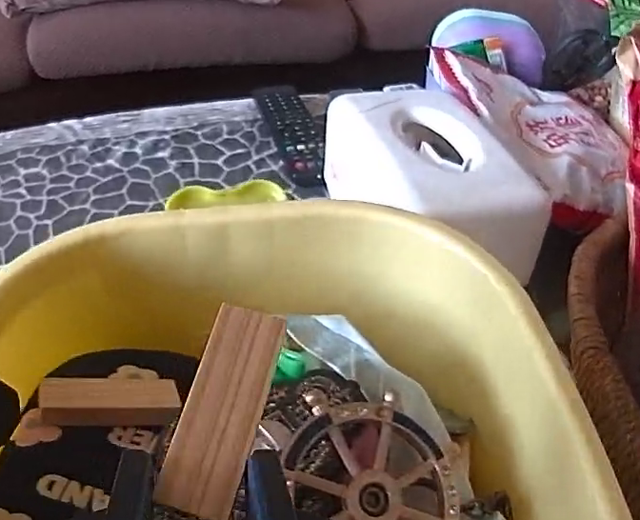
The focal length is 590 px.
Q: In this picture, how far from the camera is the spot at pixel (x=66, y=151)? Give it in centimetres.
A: About 57.0 cm.
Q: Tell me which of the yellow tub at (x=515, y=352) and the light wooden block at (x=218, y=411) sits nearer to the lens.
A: Pretty sure it's the light wooden block.
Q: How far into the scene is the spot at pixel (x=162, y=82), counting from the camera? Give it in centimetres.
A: It's about 104.7 cm away.
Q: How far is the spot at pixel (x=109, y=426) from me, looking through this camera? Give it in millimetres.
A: It's about 191 mm away.
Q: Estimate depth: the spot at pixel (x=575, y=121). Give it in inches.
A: Close to 20.1 in.
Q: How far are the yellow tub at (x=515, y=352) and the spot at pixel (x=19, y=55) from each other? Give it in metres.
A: Just about 1.083 m.
